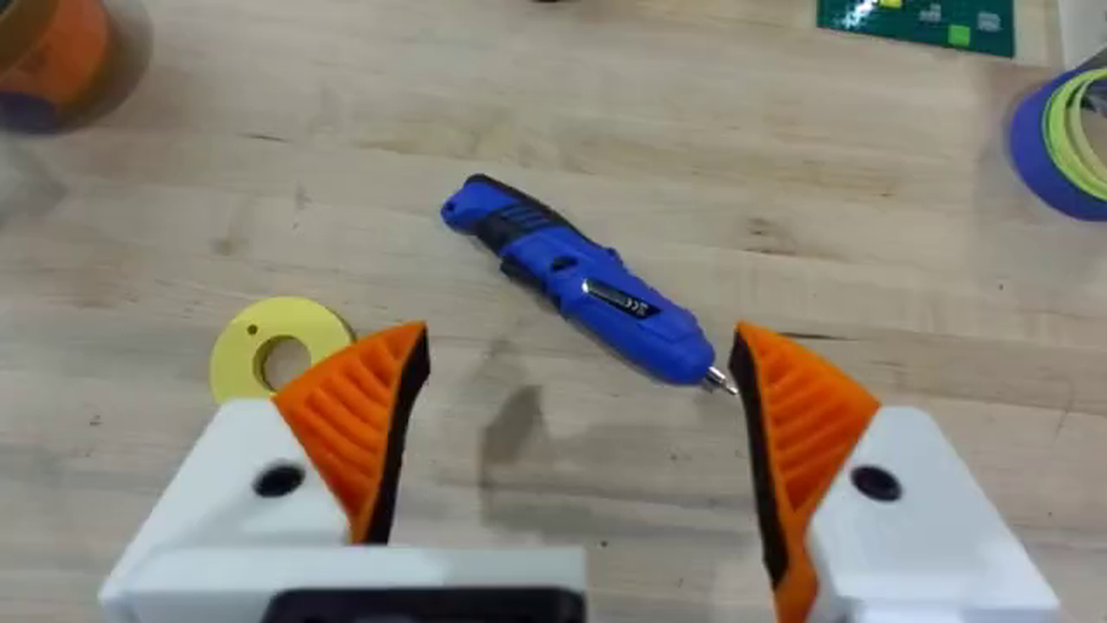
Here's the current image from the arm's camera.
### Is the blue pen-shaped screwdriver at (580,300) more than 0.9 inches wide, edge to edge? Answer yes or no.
Yes

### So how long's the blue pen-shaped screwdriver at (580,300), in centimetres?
It measures roughly 22.5 centimetres.

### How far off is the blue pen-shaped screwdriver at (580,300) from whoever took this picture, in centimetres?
The camera is 40.5 centimetres from the blue pen-shaped screwdriver at (580,300).

